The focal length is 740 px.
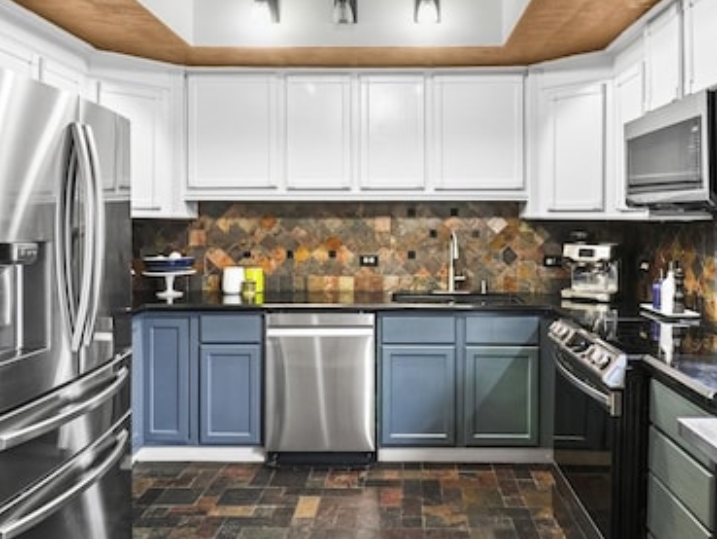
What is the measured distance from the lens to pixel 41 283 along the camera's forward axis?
2.20m

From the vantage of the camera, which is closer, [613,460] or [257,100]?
[613,460]

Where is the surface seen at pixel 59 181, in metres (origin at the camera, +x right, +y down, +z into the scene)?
(-0.89, -0.26, 2.25)

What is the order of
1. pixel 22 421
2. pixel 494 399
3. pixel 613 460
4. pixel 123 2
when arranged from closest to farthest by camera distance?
pixel 22 421 → pixel 613 460 → pixel 123 2 → pixel 494 399

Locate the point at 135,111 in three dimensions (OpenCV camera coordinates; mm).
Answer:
(-1329, -942, 4444)

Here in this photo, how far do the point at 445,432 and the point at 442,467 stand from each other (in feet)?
0.63

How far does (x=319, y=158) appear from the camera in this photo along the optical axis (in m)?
4.54

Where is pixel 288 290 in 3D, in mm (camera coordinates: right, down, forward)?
(-456, 135, 4933)

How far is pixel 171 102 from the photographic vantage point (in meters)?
4.50

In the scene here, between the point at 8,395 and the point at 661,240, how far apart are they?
3292 millimetres

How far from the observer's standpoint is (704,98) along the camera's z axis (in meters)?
2.49

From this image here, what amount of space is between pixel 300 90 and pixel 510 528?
2.72 metres

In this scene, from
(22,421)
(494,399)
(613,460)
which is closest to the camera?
(22,421)

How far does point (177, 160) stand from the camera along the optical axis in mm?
4547

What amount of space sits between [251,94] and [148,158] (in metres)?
0.73

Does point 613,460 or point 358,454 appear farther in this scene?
point 358,454

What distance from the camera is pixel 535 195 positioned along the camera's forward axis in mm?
4436

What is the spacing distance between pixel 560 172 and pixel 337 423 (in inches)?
76.1

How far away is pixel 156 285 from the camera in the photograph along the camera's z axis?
16.3 ft

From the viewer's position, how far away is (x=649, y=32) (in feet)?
10.8

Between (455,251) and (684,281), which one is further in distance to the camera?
(455,251)

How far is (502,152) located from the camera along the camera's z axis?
4.48 meters

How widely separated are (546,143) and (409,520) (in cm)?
225
